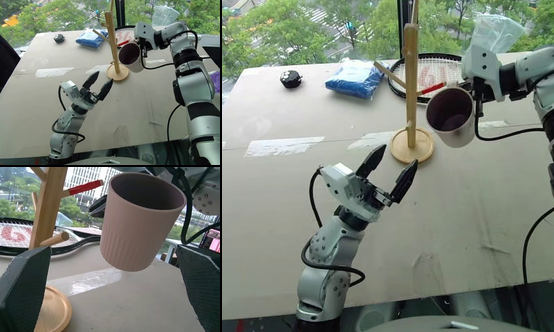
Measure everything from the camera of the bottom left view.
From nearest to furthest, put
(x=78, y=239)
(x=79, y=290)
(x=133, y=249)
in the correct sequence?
(x=133, y=249) → (x=79, y=290) → (x=78, y=239)

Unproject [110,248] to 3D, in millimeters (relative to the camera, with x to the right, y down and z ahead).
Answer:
(1, -2, 205)

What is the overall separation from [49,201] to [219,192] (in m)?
0.25

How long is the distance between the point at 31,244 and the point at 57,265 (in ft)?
0.69

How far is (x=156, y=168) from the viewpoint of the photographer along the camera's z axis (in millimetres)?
253

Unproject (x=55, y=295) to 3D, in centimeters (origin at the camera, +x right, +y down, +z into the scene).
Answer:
(-8.8, 7.4, 28.4)

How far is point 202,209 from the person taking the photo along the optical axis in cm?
30.3

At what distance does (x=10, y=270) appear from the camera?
66 mm

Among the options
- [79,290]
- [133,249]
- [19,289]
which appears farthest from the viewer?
[79,290]

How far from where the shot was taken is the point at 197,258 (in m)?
0.08

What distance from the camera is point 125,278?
448mm

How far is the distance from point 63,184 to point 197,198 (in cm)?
22.1

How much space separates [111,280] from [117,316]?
0.12 m

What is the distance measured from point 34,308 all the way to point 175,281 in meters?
0.51

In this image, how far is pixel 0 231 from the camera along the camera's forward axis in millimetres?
464

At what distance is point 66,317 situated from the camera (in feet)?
0.81

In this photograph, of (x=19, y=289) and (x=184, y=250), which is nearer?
(x=19, y=289)

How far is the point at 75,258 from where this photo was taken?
0.48 metres

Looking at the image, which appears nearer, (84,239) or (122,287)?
(122,287)

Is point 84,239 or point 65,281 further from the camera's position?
point 84,239

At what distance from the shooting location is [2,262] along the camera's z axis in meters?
0.35

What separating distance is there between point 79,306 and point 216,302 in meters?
0.25

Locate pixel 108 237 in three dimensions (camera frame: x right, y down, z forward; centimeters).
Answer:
(-0.2, -1.4, 20.1)
